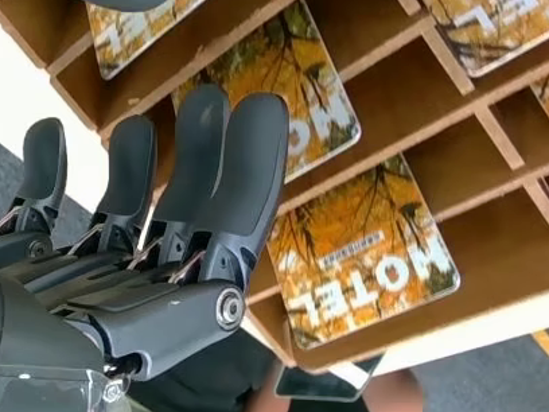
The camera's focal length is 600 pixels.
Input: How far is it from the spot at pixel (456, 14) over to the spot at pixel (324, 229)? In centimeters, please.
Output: 8.1
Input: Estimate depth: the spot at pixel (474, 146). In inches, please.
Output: 7.5
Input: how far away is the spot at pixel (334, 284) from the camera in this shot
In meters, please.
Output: 0.200
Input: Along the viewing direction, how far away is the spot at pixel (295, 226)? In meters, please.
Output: 0.212
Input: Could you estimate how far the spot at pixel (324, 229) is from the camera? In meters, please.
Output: 0.206
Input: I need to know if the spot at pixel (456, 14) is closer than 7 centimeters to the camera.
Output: Nope.
